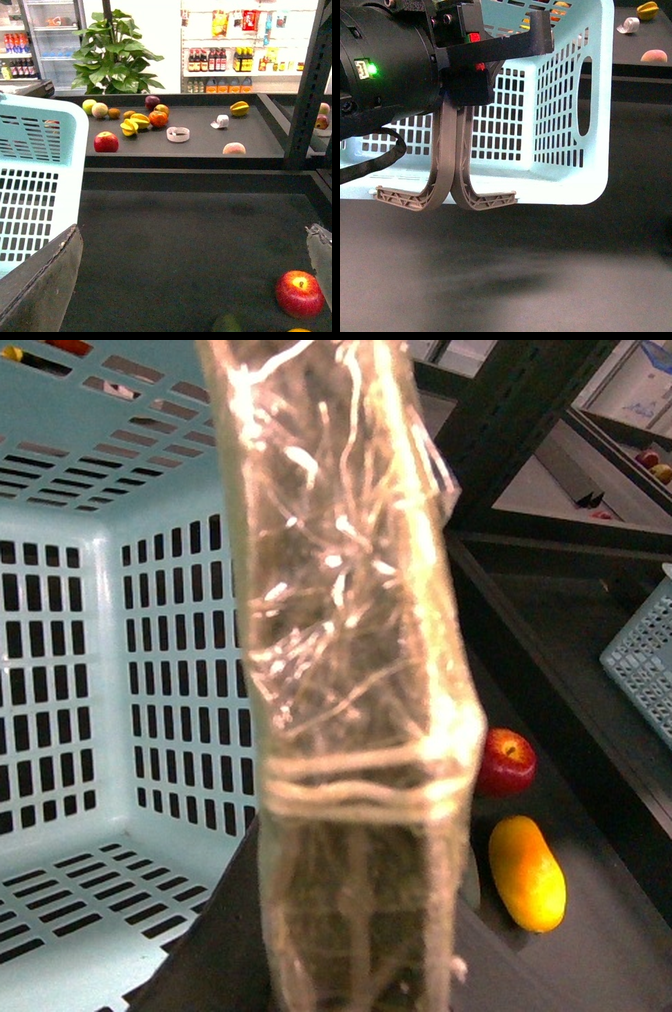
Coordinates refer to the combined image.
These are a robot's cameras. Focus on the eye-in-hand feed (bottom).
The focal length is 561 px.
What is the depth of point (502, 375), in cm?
78.1
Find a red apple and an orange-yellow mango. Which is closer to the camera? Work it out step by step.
Red apple: at (504, 763), depth ≈ 65.2 cm
Orange-yellow mango: at (526, 871), depth ≈ 58.4 cm
Comparison: 58.4 < 65.2
Answer: orange-yellow mango
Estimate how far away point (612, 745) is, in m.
0.743
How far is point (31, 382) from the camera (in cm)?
19.7
